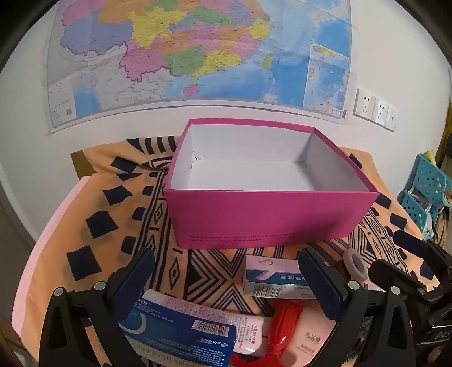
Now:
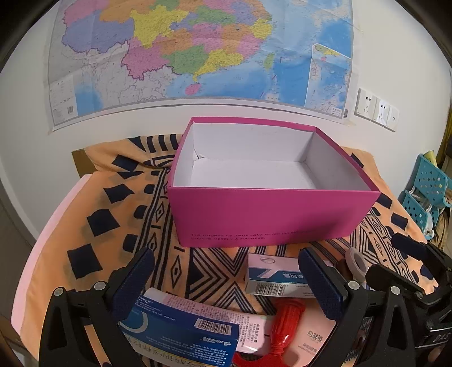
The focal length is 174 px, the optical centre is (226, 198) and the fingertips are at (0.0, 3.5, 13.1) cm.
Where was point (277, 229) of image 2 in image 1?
[275, 231]
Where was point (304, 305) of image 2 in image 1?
[302, 306]
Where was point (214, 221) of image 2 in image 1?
[212, 225]
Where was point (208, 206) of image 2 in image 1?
[206, 208]
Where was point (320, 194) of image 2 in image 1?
[318, 196]
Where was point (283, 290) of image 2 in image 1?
[280, 292]
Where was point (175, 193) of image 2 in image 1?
[172, 196]
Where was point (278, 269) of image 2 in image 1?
[275, 271]
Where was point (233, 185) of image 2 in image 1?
[231, 187]
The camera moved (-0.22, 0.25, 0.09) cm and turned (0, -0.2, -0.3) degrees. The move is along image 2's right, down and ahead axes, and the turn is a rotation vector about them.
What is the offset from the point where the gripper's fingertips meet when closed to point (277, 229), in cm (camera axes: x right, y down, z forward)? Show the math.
Same point in image 1: (275, 231)
Lens distortion: small
Without the rotation = (275, 231) rotated by (0, 0.2, 0.3) degrees = (275, 231)
Disparity in x = 275 - 277 = -2 px, too small to triangulate
Depth ~ 21.3 cm
Right of the camera ~ 6.5 cm
Down from the camera ~ 4.0 cm
From the fingertips = (right, down, depth) - fingertips = (6.5, 4.0, 21.3) - (0.0, 3.5, 13.1) = (6.5, 0.5, 8.2) cm
Between the fingers? no
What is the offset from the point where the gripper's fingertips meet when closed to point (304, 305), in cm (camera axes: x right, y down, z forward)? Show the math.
Same point in image 1: (302, 306)
Lens distortion: too large to triangulate
Depth ~ 14.9 cm
Right of the camera ~ 8.5 cm
Down from the camera ~ 11.6 cm
From the fingertips = (right, down, depth) - fingertips = (8.5, 11.6, 14.9) - (0.0, 3.5, 13.1) = (8.5, 8.1, 1.8) cm
Between the fingers? no
